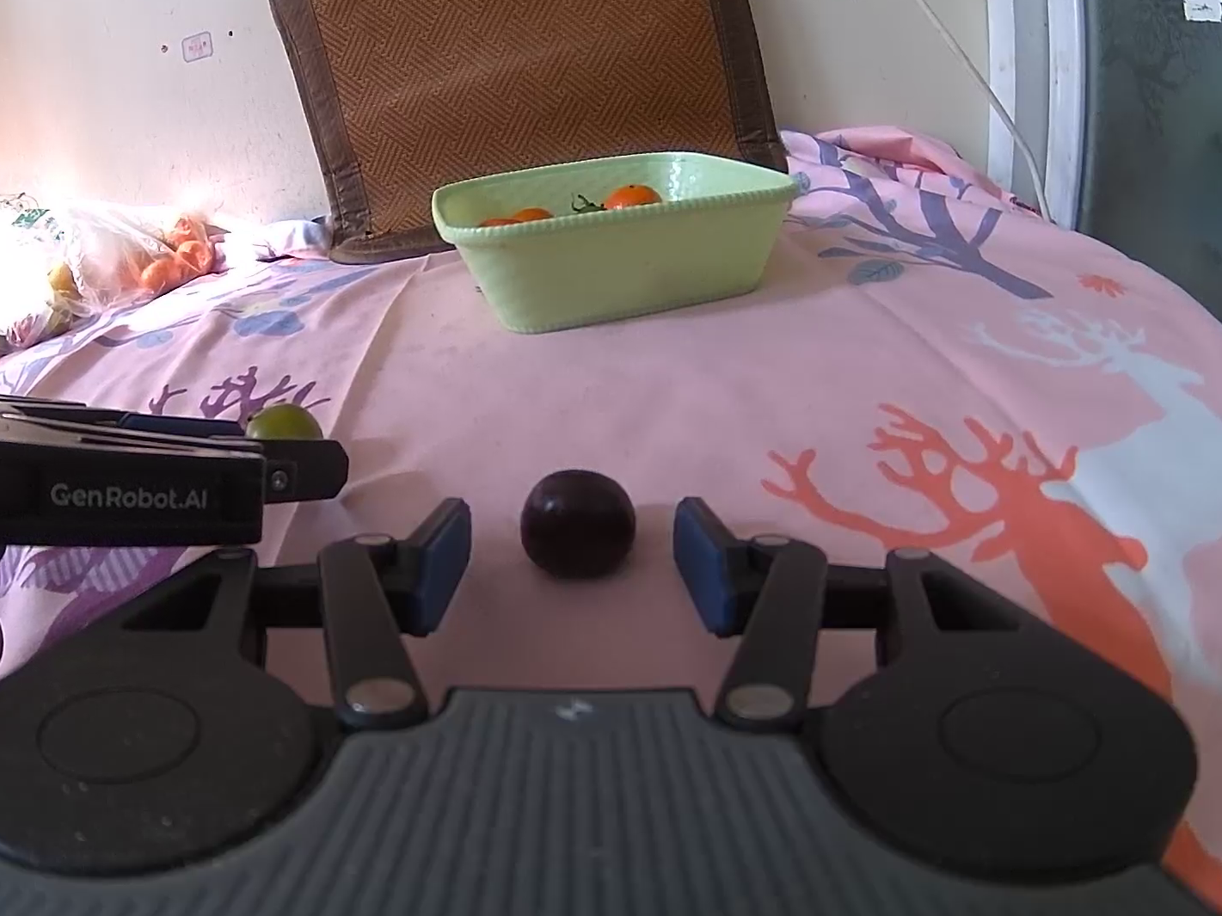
**Question:** Check this for me: is the dark plum narrower than 0.4 inches?
a) No b) Yes
**Answer:** a

**Question:** Relative to the green tomato at (285, 420), how far left/right, up/down and forward/back is the dark plum at (576, 517), using the camera's directions?
a) right: 3.3 inches, down: 0.6 inches, back: 1.6 inches b) left: 3.3 inches, down: 0.6 inches, back: 1.6 inches
**Answer:** a

